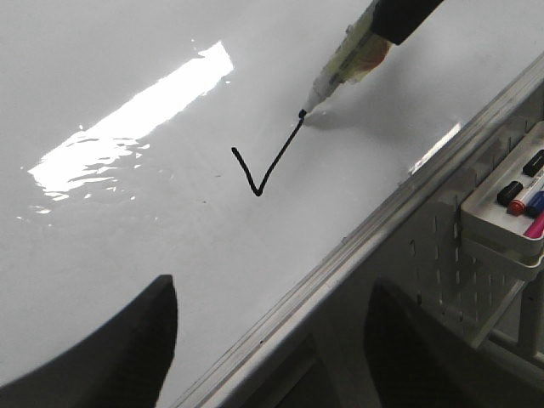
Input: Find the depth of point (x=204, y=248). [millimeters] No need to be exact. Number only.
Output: 247
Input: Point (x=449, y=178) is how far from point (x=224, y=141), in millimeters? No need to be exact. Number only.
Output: 164
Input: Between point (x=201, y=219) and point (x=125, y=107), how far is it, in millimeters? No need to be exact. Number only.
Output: 85
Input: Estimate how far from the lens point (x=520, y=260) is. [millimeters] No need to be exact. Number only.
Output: 460
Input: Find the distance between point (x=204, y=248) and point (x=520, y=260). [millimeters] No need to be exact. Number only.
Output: 379
